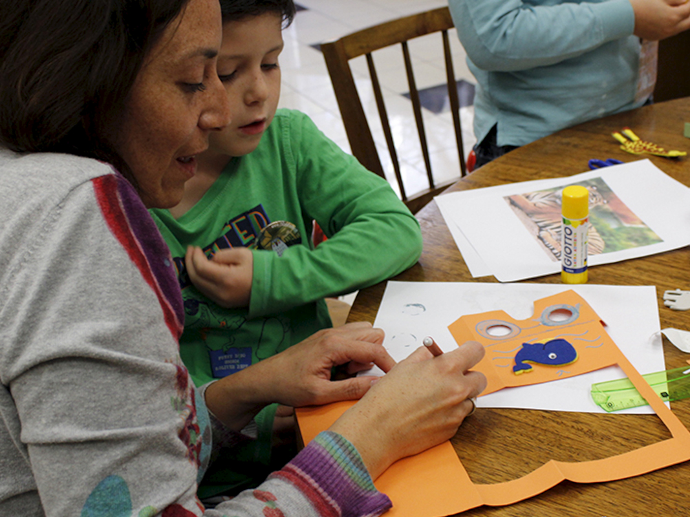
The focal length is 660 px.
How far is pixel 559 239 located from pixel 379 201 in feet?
0.98

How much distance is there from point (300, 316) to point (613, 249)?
0.51 m

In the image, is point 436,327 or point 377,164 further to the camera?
point 377,164

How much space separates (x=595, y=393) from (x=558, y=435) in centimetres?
8

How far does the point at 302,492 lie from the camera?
63 centimetres

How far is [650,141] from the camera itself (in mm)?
1333

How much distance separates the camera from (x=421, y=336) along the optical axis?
0.88m

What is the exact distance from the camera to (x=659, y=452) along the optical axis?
665 millimetres

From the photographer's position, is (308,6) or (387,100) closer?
(387,100)

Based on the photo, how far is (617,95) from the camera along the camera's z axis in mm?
1569

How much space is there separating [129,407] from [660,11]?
139 cm

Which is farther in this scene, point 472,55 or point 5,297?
point 472,55

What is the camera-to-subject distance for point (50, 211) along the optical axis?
0.51m

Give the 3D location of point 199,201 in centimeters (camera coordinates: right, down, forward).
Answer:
(-22, -9, 102)

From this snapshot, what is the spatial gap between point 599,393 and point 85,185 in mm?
586

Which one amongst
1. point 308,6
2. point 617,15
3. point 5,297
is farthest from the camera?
point 308,6

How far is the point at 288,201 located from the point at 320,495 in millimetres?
575

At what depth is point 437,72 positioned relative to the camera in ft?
14.0

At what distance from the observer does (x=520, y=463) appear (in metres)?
0.67

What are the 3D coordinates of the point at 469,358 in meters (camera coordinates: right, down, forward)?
(0.14, 0.12, 0.77)

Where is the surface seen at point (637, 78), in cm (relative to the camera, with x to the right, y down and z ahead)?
(70, -43, 158)

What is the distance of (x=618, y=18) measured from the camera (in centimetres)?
142

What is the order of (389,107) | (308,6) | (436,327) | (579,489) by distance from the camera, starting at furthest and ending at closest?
(308,6)
(389,107)
(436,327)
(579,489)
